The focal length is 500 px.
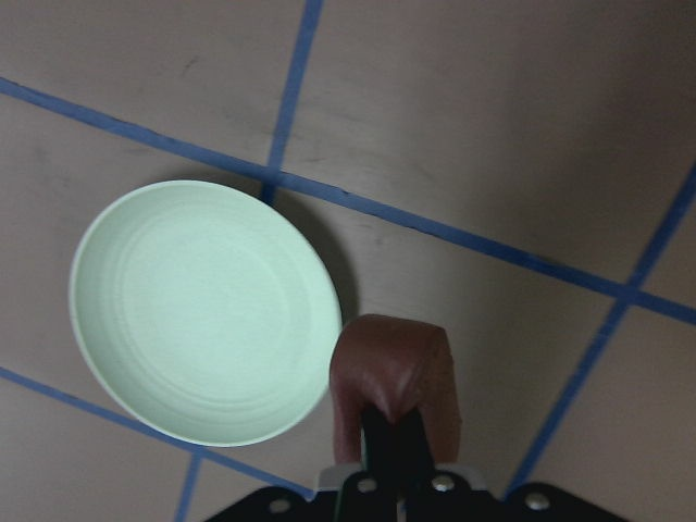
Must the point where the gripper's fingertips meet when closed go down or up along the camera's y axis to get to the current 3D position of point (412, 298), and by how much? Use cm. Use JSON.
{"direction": "up", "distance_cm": 3.2}

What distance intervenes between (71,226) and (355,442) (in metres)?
0.309

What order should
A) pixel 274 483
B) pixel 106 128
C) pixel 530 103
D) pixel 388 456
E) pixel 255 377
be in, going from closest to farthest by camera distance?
pixel 388 456 < pixel 530 103 < pixel 106 128 < pixel 255 377 < pixel 274 483

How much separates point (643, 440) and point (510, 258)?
6.27 inches

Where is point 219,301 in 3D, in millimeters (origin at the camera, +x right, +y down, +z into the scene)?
(-97, 30, 364)

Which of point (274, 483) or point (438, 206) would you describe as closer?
point (438, 206)

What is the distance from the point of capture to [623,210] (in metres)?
0.299

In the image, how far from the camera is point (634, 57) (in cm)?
27.4

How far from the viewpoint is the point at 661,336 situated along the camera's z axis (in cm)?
31.7

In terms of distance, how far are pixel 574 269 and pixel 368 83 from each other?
0.172 meters

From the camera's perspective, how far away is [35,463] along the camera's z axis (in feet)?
1.489

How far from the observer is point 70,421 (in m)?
0.431

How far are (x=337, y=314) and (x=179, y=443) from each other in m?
0.197

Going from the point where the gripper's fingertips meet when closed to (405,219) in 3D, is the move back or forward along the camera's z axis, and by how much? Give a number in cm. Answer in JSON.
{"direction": "forward", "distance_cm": 16.4}

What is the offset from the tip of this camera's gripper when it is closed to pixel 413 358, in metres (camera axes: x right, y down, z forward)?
(0.007, -0.028, -0.006)

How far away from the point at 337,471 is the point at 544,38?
258mm

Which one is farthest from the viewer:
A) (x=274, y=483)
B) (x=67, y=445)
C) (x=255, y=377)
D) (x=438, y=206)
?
(x=67, y=445)

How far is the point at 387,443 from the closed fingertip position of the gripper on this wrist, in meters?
0.025

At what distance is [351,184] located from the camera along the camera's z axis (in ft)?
1.063

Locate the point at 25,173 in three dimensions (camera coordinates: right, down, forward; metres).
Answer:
(-0.238, -0.063, 0.365)

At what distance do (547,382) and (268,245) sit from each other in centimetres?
21.1

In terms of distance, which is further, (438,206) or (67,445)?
(67,445)

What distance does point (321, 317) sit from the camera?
1.135 ft

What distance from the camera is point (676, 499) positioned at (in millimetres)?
350

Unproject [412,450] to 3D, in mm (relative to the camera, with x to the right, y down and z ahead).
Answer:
(16, 50, 132)

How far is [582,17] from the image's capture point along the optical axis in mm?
273
